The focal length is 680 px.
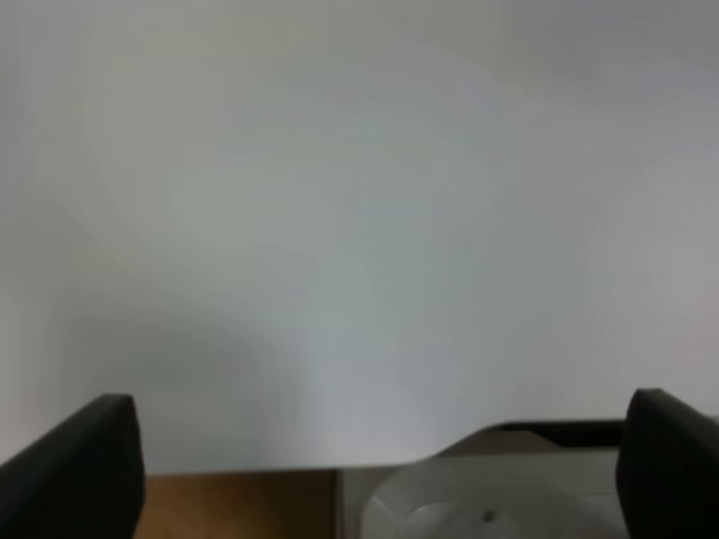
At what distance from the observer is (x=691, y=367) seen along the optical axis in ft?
1.197

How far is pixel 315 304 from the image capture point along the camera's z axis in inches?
13.01

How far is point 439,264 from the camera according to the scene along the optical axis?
0.332m

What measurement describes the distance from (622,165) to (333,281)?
0.149 meters

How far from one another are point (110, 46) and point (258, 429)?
190 millimetres

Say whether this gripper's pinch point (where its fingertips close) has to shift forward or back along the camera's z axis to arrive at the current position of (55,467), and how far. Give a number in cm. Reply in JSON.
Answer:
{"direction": "back", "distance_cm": 2.9}

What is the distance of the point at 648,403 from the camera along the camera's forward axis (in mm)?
113

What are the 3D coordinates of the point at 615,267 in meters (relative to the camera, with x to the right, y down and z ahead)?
(0.125, -0.003, 0.343)

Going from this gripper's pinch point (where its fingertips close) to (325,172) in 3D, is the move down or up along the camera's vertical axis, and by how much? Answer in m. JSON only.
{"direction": "up", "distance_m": 0.077}

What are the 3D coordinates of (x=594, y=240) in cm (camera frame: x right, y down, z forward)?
(11.3, -1.6, 33.8)

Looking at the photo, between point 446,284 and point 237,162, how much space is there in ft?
0.380

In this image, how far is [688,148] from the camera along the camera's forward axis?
33.0cm

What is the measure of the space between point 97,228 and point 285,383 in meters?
0.115

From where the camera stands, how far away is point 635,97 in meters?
0.319

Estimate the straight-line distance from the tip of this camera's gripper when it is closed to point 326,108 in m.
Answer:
0.209

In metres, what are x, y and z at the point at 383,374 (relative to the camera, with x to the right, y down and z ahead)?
(0.009, 0.051, 0.345)

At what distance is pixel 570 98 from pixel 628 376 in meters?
0.149

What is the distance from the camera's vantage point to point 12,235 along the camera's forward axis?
1.001 feet

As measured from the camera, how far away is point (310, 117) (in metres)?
0.304

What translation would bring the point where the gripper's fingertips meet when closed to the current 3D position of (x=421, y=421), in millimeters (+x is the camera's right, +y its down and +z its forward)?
(26, 46, 229)

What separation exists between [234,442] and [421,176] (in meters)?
0.162

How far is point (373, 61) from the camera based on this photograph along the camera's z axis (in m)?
0.300
